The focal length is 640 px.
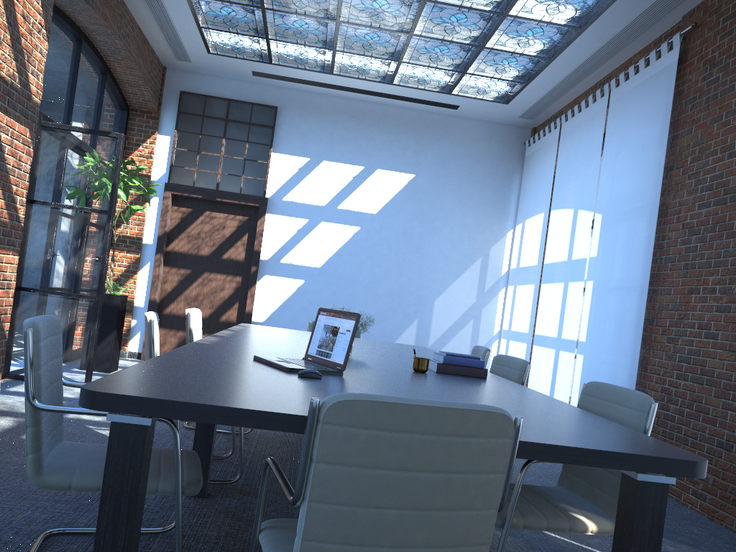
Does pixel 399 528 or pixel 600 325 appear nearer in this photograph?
pixel 399 528

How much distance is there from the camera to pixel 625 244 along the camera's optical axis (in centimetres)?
585

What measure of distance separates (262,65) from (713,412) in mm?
6467

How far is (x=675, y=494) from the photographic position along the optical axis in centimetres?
475

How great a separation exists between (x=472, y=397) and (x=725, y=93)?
3678 millimetres

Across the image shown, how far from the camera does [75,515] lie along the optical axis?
291 centimetres

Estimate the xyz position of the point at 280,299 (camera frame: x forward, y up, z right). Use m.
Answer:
(8.89, 0.03, -1.22)

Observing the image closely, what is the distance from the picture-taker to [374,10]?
625 centimetres

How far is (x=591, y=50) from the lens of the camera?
646 centimetres

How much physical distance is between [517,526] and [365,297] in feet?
21.7

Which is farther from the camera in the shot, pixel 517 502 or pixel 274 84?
pixel 274 84

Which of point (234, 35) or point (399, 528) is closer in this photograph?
point (399, 528)

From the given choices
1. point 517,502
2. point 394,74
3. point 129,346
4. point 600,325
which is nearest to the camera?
point 517,502

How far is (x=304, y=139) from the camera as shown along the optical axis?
891 cm

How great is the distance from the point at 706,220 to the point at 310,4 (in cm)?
417

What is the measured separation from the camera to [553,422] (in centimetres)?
223

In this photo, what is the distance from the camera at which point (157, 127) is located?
28.4ft

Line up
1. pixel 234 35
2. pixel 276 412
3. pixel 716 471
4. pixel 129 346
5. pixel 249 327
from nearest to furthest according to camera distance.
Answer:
pixel 276 412
pixel 716 471
pixel 249 327
pixel 234 35
pixel 129 346

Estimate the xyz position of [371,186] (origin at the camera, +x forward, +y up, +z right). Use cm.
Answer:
(900, 162, 5)

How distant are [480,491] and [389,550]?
27cm

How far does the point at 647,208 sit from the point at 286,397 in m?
4.60

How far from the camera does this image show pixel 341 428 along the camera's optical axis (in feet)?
4.82

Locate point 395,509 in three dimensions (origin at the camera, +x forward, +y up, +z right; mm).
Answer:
(1525, -497, 66)
